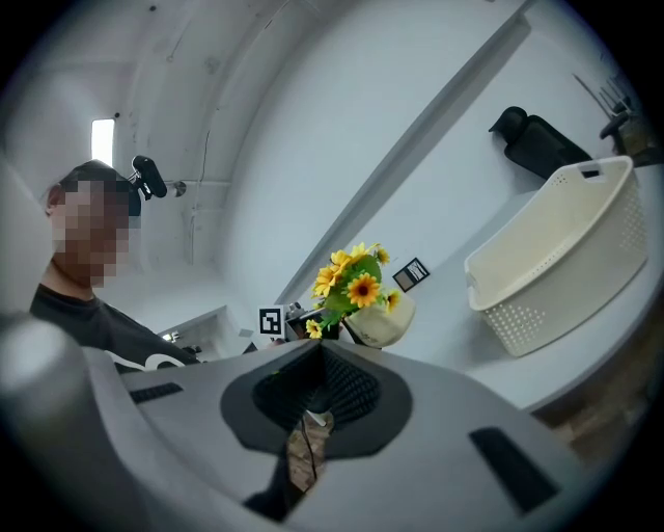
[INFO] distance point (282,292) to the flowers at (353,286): 162cm
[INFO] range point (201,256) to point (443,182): 331cm
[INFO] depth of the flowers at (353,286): 16cm
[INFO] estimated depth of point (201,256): 233cm
